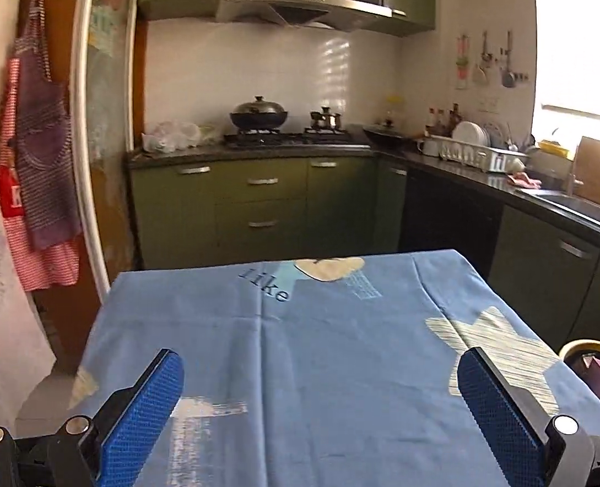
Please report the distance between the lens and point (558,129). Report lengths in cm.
about 119.7 cm

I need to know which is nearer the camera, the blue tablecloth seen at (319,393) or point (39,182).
the blue tablecloth seen at (319,393)

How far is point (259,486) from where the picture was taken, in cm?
about 22.8 cm

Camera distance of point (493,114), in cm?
about 152.6 cm

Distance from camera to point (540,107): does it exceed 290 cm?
no

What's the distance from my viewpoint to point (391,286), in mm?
about 535 mm

